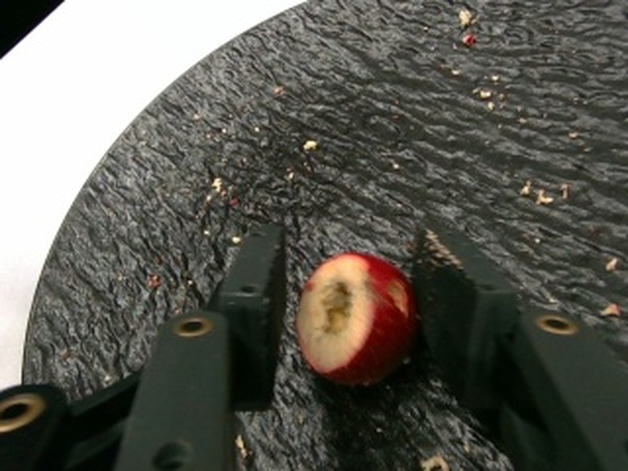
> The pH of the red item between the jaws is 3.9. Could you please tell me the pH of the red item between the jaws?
The red item between the jaws has a pH of 3.9.
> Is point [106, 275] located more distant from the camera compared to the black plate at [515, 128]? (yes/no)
Yes
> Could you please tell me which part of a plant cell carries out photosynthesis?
The chloroplast
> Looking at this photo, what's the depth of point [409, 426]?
9.3 cm
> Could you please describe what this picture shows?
A small, round red item with a pale, exposed patch sits between the dark jaws of a gripper on a textured black surface with a curved edge, scattered with small pale and reddish crumbs.
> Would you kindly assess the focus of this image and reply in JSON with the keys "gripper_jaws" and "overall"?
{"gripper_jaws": "blurry", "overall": "slightly soft"}
